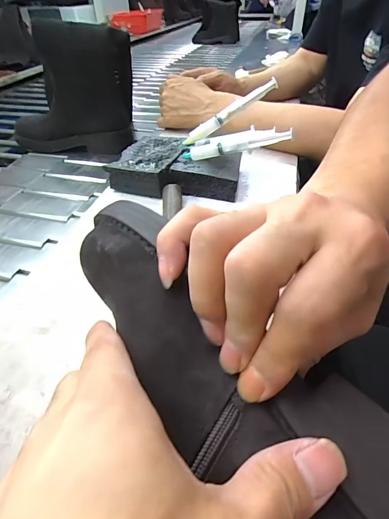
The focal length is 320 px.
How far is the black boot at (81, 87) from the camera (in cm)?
65.4
